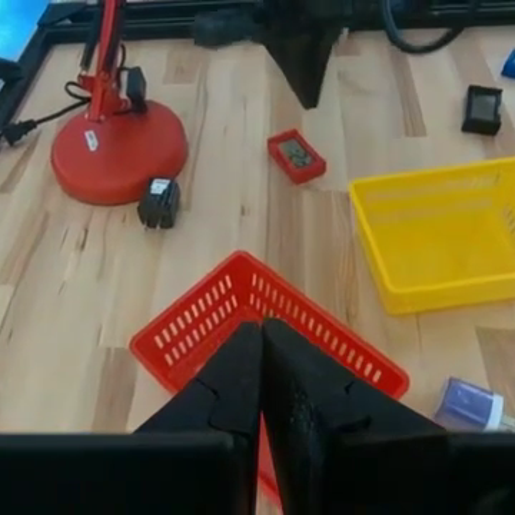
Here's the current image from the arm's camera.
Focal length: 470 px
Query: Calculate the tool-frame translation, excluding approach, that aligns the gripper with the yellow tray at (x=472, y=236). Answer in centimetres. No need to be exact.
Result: right 21 cm, down 6 cm
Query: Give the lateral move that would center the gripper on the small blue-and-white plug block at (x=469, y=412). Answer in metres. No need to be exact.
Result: right 0.15 m
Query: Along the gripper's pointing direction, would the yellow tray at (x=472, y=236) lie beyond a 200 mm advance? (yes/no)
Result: yes
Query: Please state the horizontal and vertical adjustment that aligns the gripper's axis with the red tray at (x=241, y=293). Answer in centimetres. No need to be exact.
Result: right 1 cm, down 10 cm
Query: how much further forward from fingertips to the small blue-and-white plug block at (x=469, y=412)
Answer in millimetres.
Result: 155 mm
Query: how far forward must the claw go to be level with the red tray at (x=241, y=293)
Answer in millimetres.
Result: 252 mm
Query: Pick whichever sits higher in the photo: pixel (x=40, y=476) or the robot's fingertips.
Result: the robot's fingertips
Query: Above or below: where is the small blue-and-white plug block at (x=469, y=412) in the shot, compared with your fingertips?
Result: below
